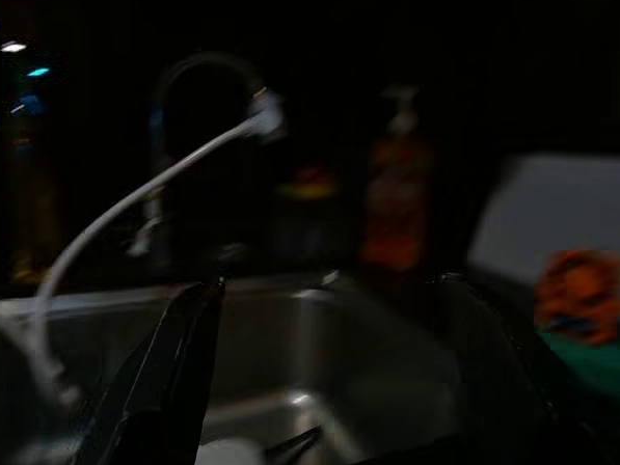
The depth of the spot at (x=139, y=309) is 568mm.
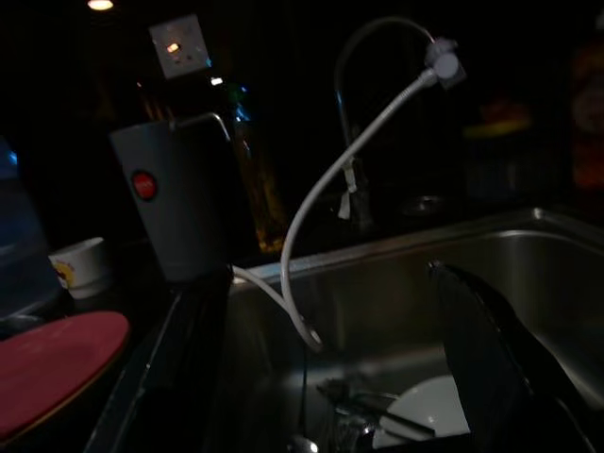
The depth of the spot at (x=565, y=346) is 523mm.
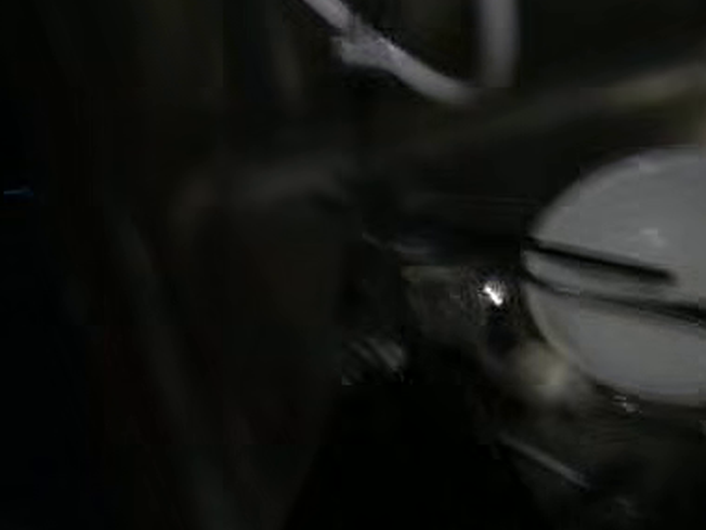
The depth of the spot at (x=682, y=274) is 405mm.
